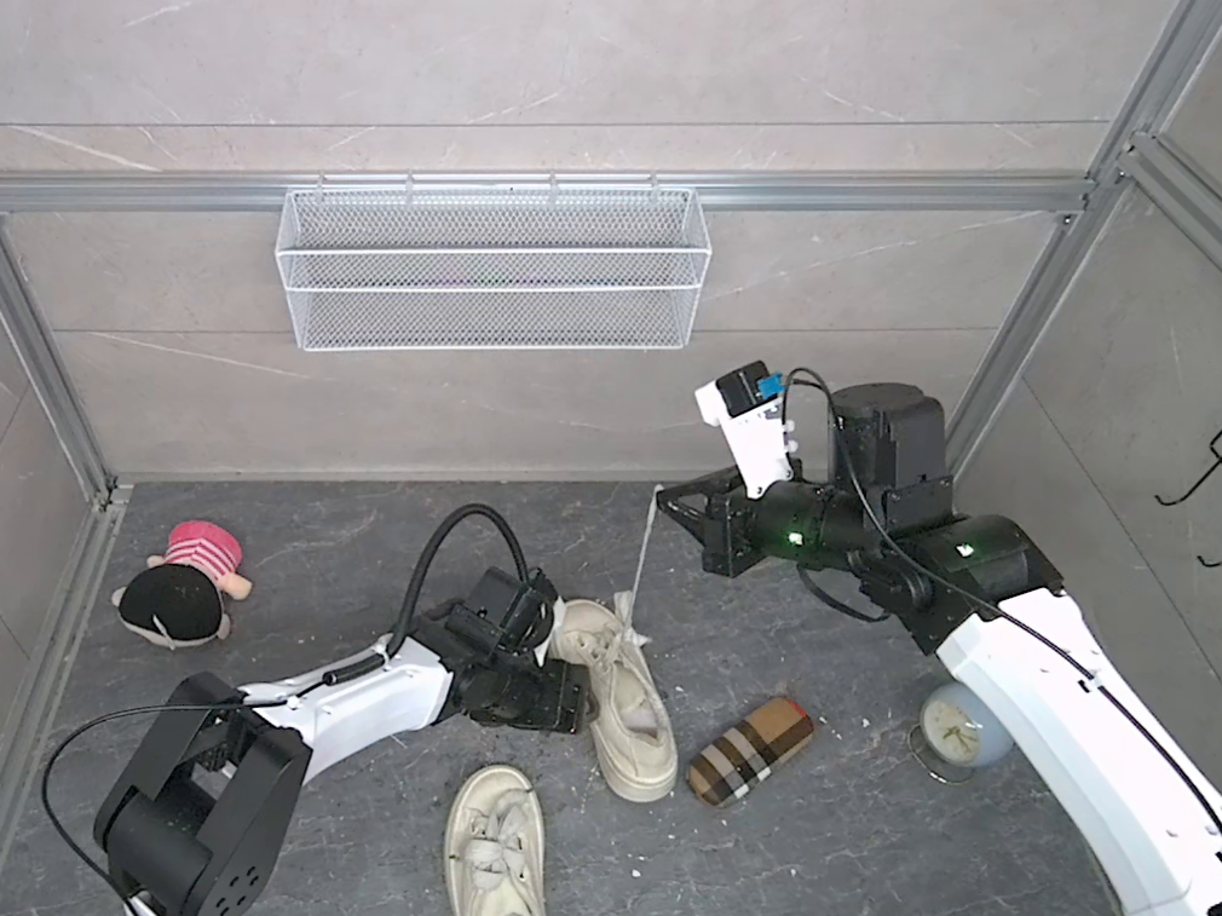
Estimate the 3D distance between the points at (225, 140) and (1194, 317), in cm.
96.5
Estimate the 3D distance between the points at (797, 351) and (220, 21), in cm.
74.4
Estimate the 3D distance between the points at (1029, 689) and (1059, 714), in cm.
1.9
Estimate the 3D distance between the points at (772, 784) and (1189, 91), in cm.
78.7
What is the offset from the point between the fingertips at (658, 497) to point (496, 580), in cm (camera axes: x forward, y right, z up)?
2.0, -13.5, -6.9
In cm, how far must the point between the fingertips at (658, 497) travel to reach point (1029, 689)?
32.0
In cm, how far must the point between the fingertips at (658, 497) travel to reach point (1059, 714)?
33.8
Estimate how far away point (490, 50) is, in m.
0.840
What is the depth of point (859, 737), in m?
0.989
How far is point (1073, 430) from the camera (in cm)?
101.5
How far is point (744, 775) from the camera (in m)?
0.922
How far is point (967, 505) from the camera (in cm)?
125.7
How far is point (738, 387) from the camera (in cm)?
62.3
